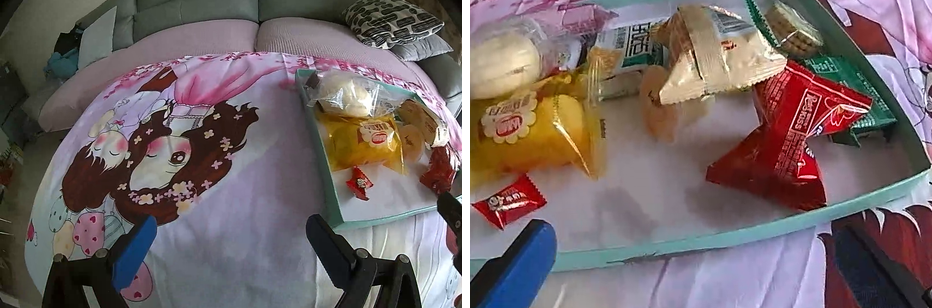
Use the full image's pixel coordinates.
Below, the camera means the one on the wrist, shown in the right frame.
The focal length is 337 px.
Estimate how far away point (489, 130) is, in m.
0.17
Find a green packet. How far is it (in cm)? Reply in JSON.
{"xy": [880, 115], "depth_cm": 18.8}
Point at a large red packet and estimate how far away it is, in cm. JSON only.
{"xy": [790, 144], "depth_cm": 15.8}
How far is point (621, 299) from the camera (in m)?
0.15
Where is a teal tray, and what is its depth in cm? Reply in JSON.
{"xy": [633, 256], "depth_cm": 15.0}
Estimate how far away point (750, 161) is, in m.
0.17
